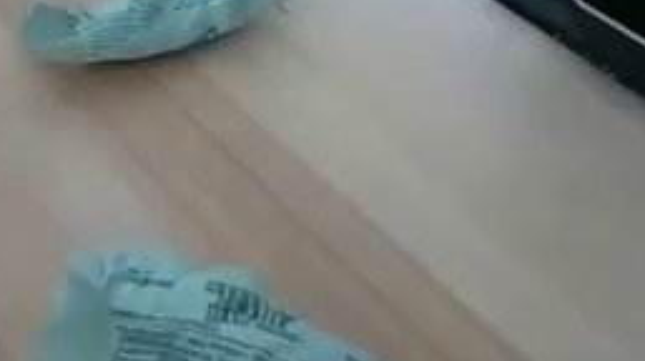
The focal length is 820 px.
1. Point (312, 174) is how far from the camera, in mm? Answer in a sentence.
The distance from the camera to point (312, 174) comes out to 145 millimeters.
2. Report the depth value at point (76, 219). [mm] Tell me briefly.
The camera depth at point (76, 219) is 131 millimeters.
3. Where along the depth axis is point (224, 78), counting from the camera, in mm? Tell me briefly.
The image puts point (224, 78) at a depth of 162 millimeters.
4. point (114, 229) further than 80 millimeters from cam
Yep
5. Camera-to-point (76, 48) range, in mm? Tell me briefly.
The camera depth at point (76, 48) is 154 millimeters.
